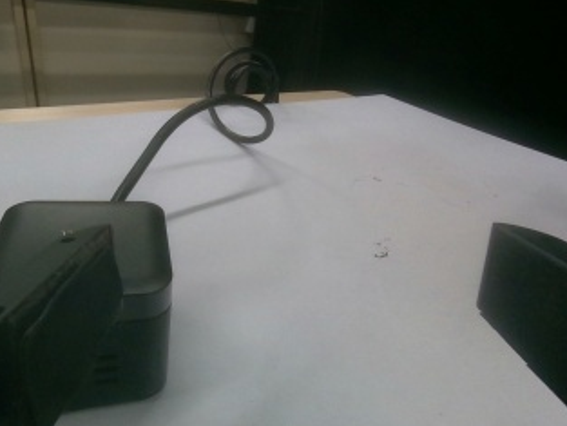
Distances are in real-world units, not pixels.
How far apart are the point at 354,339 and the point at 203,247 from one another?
0.103 meters

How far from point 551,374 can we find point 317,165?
0.322 m

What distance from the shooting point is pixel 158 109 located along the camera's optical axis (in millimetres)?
495

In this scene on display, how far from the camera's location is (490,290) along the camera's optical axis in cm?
9.0

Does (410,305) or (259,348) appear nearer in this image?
(259,348)

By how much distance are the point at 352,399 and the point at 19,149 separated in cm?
30.2

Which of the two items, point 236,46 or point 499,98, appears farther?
point 236,46

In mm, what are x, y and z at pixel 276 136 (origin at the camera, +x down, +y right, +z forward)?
(-84, -9, 435)

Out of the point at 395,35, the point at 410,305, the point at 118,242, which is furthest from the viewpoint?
the point at 395,35

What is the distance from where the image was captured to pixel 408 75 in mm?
998

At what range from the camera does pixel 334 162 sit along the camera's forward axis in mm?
402

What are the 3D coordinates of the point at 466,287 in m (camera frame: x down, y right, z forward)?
(0.048, 0.117, 0.260)

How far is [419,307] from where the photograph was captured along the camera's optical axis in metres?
0.232

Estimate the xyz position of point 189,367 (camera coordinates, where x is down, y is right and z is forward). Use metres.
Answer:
(0.066, -0.041, 0.166)

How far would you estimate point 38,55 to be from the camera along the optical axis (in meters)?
1.219

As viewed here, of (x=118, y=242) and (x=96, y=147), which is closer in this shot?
(x=118, y=242)

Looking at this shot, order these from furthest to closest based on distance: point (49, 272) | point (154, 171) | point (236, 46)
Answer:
1. point (236, 46)
2. point (154, 171)
3. point (49, 272)

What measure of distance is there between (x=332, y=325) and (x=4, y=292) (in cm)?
17.0

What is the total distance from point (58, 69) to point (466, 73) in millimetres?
1242

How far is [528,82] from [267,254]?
0.757 metres

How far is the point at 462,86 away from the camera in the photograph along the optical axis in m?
0.876

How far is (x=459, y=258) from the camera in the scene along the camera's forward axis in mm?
289

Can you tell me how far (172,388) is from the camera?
0.511 ft
